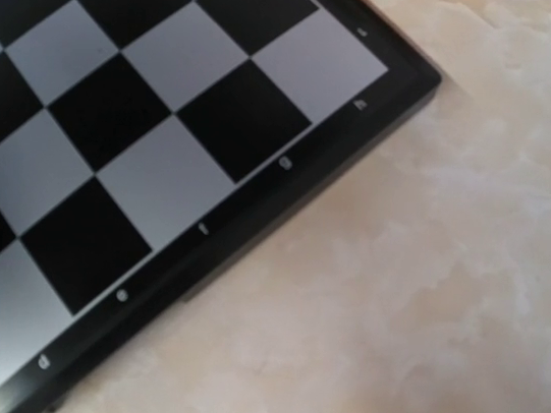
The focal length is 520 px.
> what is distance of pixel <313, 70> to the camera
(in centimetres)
about 16.8 cm
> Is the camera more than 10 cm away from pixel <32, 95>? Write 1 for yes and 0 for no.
1
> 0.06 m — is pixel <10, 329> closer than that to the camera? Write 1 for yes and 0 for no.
0
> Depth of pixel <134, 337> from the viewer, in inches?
about 5.8 in
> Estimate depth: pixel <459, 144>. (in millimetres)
about 179 mm
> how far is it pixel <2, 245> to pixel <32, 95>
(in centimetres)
about 5.2 cm
